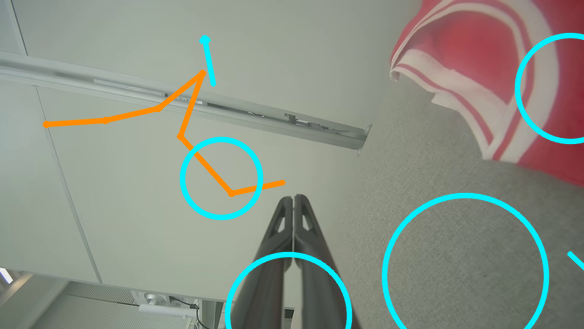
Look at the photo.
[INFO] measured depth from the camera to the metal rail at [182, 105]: 27 inches
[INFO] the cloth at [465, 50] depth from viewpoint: 6 inches
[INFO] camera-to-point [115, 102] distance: 27 inches
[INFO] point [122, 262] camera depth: 42 inches
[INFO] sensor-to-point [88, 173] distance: 33 inches
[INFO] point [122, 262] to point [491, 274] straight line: 54 inches
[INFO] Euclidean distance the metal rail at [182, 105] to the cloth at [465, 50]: 28 inches
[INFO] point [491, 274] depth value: 6 inches
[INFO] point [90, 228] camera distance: 39 inches
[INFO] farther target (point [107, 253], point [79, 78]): point [107, 253]
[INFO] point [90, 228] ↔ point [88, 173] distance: 12 inches
